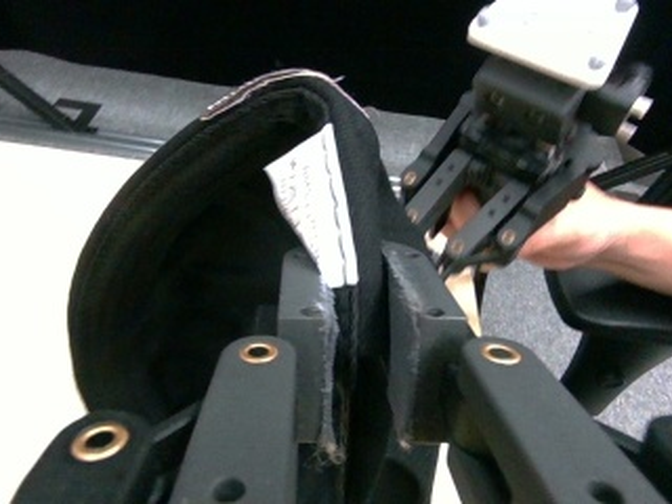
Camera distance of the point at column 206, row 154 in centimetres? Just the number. 11.0
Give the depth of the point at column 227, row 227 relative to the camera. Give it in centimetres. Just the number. 15.2
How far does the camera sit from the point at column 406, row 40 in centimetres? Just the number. 125.0
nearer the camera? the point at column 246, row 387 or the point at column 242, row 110 point at column 246, row 387
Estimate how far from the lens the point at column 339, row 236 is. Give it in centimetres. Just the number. 9.3
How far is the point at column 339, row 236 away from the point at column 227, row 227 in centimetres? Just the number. 6.9
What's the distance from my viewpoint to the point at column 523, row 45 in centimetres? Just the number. 19.7
